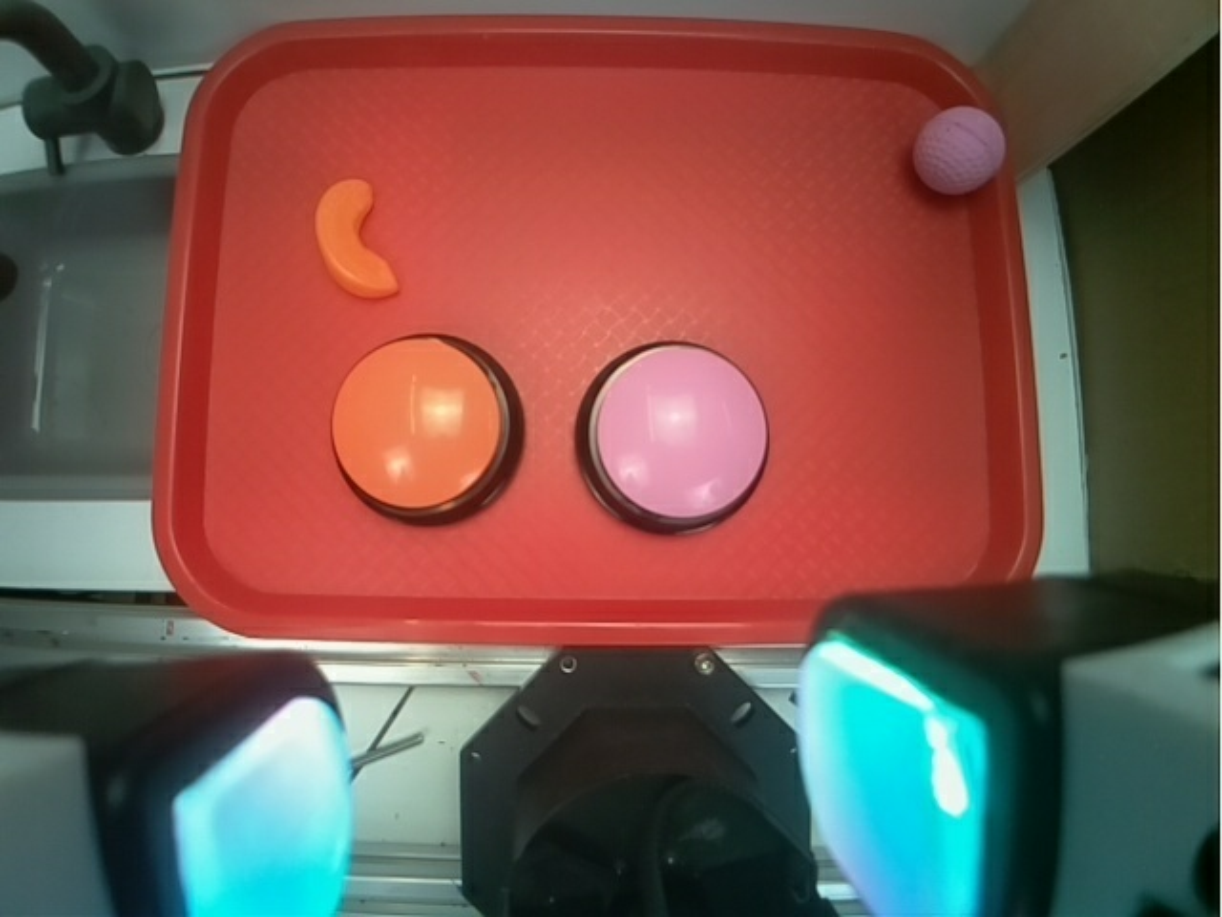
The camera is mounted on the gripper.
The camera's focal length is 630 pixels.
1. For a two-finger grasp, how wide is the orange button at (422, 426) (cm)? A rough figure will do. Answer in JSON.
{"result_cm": 8}
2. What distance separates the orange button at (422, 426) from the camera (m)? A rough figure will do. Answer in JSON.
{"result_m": 0.27}
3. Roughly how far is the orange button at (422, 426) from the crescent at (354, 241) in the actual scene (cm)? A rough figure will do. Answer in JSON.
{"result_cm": 10}
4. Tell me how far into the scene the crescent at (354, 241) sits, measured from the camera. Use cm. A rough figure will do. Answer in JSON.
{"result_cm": 29}
